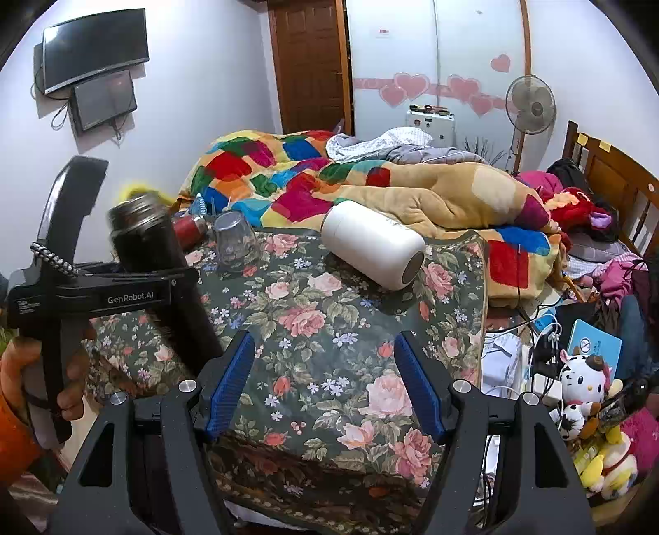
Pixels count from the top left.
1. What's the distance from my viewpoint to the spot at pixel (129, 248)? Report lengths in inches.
It's about 5.5in away.
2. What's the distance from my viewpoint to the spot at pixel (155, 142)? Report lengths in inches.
It's about 47.9in away.
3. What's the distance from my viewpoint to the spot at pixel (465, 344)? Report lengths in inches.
It's about 12.9in away.
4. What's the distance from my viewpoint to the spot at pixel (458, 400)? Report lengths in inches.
It's about 2.6in away.
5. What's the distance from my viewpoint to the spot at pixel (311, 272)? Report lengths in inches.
It's about 15.0in away.
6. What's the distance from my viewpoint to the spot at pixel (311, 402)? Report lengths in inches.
It's about 9.6in away.
